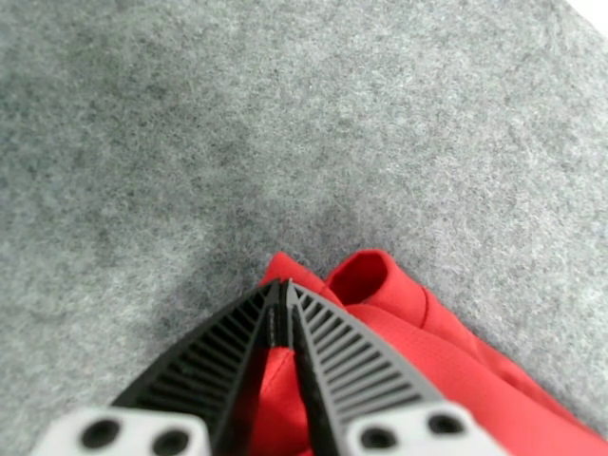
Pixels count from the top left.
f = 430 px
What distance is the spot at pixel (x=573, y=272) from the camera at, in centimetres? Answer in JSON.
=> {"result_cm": 18.8}
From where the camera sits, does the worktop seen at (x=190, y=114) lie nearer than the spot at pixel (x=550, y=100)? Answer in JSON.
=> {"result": true}
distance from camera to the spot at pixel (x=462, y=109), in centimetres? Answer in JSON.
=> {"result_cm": 17.8}
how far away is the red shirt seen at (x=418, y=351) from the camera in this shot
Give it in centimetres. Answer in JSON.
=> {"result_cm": 13.9}
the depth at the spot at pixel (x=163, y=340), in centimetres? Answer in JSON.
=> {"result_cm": 14.5}
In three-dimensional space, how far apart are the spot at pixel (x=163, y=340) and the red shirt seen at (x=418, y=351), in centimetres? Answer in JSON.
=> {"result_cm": 8.4}
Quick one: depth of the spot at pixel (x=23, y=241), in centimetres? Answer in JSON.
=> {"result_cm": 13.7}
